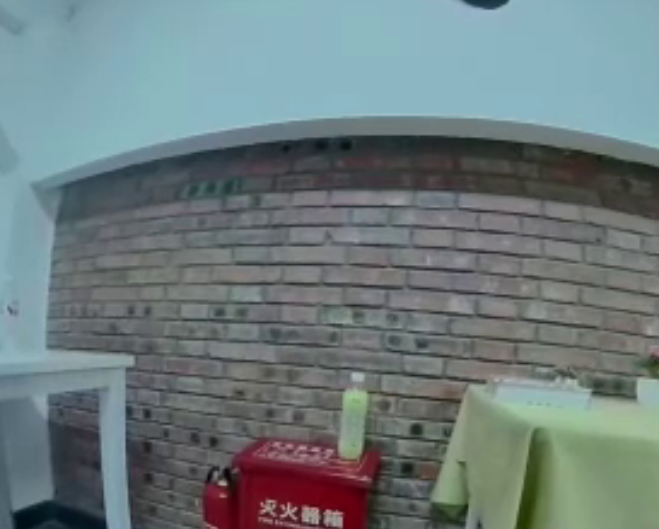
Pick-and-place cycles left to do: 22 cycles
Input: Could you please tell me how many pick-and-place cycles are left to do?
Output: 22 cycles
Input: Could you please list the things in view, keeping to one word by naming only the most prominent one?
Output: Wall
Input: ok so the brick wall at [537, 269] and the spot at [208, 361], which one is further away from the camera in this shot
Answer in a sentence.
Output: Measured from the camera, the farther of the brick wall at [537, 269] and the spot at [208, 361] is the spot at [208, 361].
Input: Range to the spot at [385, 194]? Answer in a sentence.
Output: The spot at [385, 194] lies at roughly 106.8 centimetres from the camera.
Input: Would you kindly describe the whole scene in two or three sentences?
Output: A brick wall fills much of the view, with a plain pale wall above it. In front of it stands a red box with Chinese writing, holding a bottle of light green liquid, with a red fire extinguisher beside it. A white table is on the left, and a table with a yellow-green cloth is on the right.
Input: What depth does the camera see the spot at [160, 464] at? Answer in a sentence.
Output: Judging by eye, the spot at [160, 464] is 102.9 centimetres from the camera.
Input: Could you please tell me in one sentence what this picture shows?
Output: The picture shows a room with a brick wall, a red fire extinguisher box with a bottle on top, and a table on either side.
